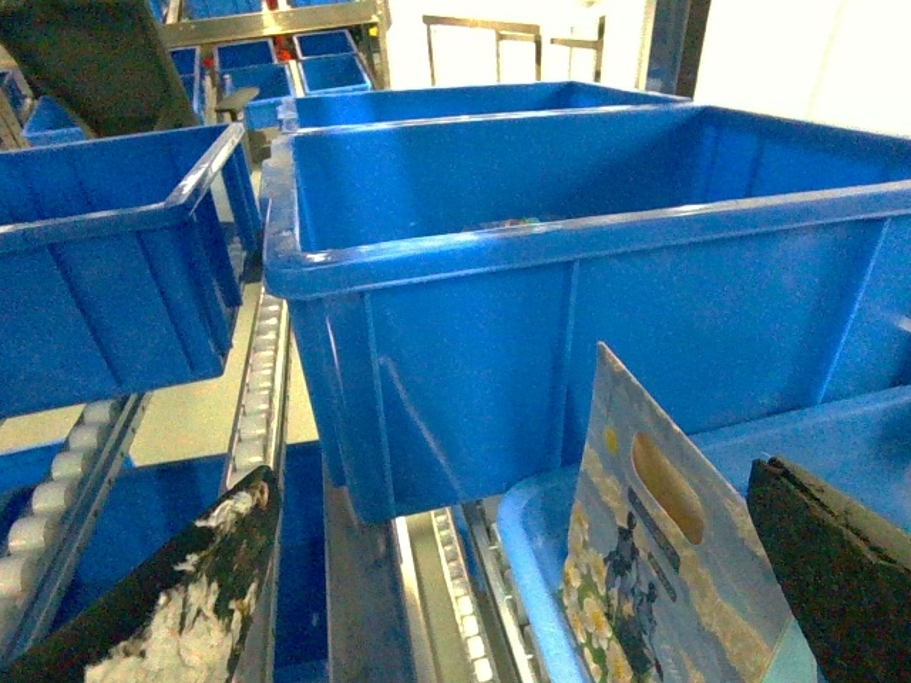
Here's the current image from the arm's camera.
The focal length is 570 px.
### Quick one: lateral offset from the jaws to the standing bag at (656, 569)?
Right by 0.061 m.

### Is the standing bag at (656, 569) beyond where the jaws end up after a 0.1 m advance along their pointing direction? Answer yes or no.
No.

